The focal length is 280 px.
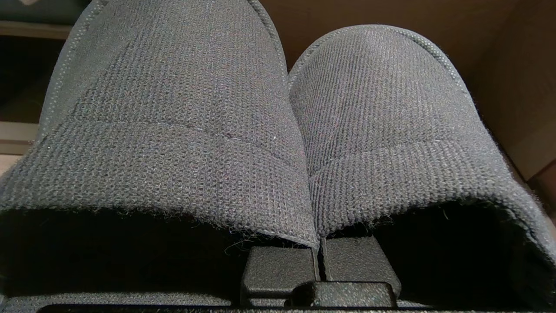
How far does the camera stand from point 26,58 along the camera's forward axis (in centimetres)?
97.8

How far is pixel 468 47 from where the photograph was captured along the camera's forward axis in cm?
113.7

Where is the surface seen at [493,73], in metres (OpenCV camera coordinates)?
(0.848, -0.327, 1.091)

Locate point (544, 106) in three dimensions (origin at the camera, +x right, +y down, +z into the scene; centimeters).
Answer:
(84.6, -16.0, 88.0)

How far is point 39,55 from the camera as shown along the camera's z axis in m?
1.02

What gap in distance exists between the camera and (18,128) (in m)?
0.85

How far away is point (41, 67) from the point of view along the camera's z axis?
1026 mm

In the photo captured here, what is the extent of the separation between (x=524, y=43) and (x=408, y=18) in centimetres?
39.7

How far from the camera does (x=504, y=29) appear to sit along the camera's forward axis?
41.27 inches

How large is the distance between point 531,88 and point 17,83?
1.73 m

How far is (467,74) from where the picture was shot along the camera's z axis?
4.033ft

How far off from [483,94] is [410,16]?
1.477 feet

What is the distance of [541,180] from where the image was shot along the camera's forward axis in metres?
0.89

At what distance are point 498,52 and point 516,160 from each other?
17.00 inches

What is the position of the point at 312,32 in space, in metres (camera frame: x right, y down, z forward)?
(0.132, -0.489, 1.101)

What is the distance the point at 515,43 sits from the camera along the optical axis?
996mm
